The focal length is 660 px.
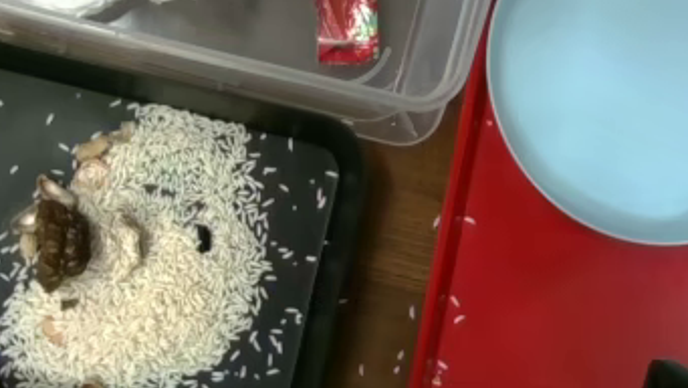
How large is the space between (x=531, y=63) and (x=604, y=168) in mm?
69

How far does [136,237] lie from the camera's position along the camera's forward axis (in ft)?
1.09

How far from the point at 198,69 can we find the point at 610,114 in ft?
0.72

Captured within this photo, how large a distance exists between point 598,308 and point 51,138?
0.30 m

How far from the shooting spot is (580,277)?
0.36 metres

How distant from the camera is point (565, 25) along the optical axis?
1.166 ft

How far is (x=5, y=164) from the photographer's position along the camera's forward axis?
0.33 metres

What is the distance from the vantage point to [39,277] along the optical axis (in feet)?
1.03

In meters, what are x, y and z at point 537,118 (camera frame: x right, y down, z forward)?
(0.104, -0.041, 0.353)

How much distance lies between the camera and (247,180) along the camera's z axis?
1.123 feet

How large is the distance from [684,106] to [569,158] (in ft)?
0.23

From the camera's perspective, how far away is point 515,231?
354 millimetres

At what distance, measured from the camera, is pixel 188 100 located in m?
0.33

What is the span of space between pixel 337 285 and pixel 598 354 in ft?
0.48

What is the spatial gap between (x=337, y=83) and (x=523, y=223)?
0.416ft

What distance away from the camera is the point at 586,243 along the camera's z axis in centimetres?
35.7

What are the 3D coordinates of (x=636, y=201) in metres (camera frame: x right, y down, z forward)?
(0.157, 0.003, 0.357)

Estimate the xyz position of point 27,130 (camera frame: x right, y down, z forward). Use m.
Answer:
(-0.165, -0.033, 0.333)
